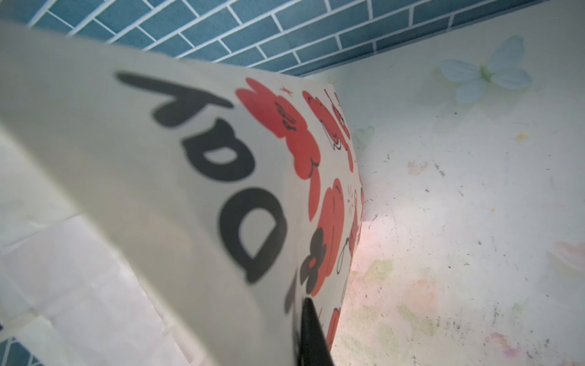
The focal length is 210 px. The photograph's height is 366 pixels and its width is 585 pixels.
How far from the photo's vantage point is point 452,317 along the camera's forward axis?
283 mm

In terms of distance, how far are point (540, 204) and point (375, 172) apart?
0.678ft

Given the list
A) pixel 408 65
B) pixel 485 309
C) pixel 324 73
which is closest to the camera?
pixel 485 309

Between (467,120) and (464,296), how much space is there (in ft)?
0.794

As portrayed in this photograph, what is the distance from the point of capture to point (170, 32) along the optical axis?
15.71 inches

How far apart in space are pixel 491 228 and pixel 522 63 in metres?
0.231

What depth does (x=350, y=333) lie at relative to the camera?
1.088 feet

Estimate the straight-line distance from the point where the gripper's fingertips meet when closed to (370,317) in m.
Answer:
0.289

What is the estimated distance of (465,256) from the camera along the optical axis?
289mm

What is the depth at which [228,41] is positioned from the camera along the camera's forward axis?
1.355 ft

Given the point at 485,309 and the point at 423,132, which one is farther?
the point at 423,132

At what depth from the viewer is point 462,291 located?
28.3 cm

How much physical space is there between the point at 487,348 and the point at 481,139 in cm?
26.6

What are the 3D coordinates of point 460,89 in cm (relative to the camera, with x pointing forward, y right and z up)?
(32.8, 25.9, 15.3)

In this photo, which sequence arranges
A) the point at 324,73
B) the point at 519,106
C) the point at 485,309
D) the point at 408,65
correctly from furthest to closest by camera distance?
the point at 324,73 → the point at 408,65 → the point at 519,106 → the point at 485,309

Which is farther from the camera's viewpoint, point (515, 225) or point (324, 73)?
point (324, 73)

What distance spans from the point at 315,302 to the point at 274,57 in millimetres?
477

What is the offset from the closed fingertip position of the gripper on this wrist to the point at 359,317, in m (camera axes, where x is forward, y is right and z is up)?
(0.236, 0.100, -0.137)

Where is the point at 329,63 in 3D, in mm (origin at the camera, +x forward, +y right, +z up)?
(452, 70, 264)

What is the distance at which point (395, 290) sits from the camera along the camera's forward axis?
0.316 metres

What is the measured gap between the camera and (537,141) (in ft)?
0.914

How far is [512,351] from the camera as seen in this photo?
0.830ft

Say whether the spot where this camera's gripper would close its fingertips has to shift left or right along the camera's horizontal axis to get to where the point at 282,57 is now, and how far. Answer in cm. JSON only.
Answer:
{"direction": "left", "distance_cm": 3.1}

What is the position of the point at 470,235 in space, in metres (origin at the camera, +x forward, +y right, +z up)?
(0.290, 0.244, -0.057)

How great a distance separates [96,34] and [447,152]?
2.237 feet

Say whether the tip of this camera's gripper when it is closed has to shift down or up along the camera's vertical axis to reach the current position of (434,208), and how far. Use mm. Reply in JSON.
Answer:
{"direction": "up", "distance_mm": 28}
